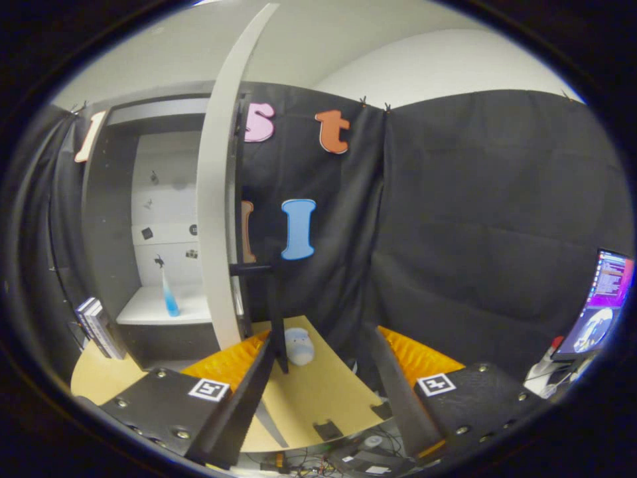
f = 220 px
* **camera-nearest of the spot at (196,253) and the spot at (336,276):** The spot at (196,253)
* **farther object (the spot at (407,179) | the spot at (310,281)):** The spot at (310,281)
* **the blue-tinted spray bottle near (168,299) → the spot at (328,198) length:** 865 mm
